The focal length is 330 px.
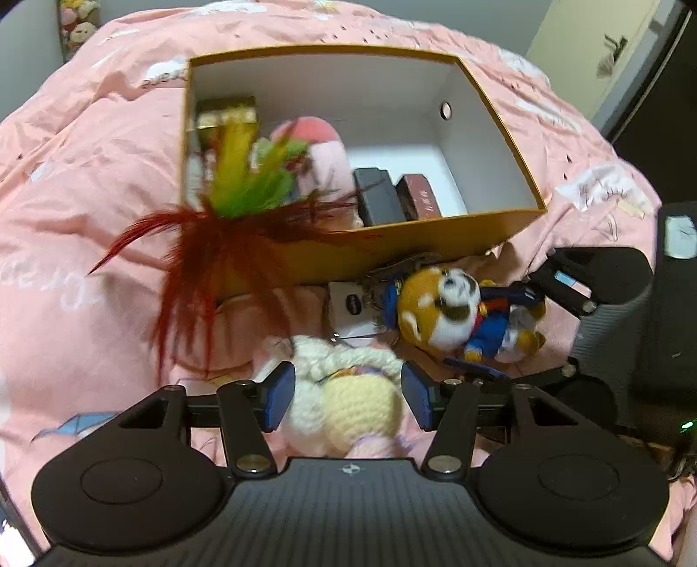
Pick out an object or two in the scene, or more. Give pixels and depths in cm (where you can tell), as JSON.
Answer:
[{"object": "feather toy", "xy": [226, 227], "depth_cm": 18.9}, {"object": "crocheted doll", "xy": [349, 401]}]

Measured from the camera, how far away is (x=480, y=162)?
1.053ft

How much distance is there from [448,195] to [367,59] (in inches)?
7.29

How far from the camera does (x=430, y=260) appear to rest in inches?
11.79

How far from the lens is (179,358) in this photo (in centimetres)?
22.3

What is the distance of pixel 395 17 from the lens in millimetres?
1550

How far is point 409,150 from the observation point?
37.6 centimetres

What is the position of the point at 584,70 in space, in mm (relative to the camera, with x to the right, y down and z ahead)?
(1630, -1539, 1406)

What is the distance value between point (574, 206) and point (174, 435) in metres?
0.450

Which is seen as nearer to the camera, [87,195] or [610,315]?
[610,315]

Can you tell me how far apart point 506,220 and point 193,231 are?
0.801 feet

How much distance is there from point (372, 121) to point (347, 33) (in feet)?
1.419

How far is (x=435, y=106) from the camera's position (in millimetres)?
364

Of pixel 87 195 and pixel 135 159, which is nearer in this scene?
pixel 87 195

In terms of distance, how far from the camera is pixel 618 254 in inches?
5.74

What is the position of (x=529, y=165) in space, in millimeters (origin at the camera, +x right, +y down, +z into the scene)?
(245, -173, 372)

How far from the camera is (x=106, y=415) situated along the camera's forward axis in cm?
13.3

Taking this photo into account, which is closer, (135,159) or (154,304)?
(154,304)
